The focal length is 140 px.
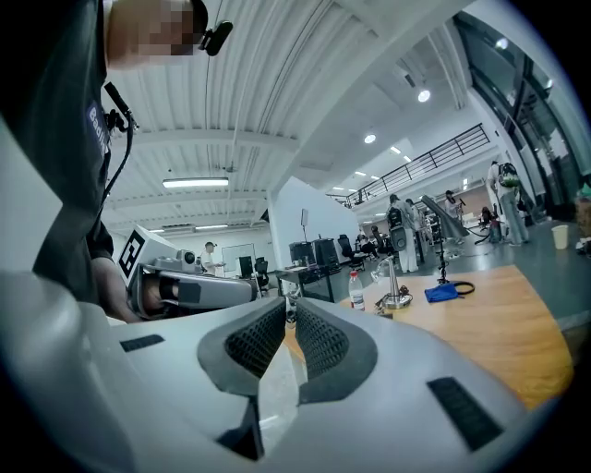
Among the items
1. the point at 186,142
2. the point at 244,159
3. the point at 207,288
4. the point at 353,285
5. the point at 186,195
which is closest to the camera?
the point at 207,288

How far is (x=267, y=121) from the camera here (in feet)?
5.304

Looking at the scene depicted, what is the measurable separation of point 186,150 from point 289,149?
5.420ft

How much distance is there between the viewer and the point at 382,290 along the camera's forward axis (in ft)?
2.589

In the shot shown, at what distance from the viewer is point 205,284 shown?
112 millimetres

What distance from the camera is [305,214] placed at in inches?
131.88

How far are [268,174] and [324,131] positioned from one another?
1.619 m

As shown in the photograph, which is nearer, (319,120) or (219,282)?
(219,282)

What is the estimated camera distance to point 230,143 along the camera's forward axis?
165.1cm

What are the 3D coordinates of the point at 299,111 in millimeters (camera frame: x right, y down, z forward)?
(79, -1659, 1527)

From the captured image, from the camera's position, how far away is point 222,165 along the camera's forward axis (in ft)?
7.594

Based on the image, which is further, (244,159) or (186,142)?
(244,159)

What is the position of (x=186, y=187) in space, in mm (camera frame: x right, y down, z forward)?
(-2484, -1064, 2669)

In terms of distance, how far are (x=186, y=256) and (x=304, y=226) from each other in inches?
128.62

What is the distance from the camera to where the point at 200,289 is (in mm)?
109

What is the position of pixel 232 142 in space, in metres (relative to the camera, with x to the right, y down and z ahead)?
(-0.851, -1.265, 1.639)

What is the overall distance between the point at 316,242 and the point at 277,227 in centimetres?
116.5

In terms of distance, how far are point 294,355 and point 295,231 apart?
3389 millimetres

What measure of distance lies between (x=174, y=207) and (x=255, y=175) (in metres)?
2.703

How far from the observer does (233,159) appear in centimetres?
188.3

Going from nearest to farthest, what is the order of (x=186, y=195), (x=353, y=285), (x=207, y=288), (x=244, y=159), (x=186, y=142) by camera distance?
(x=207, y=288) < (x=353, y=285) < (x=186, y=142) < (x=244, y=159) < (x=186, y=195)

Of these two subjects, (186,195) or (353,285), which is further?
(186,195)

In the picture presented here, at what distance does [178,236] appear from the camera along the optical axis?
13.101ft
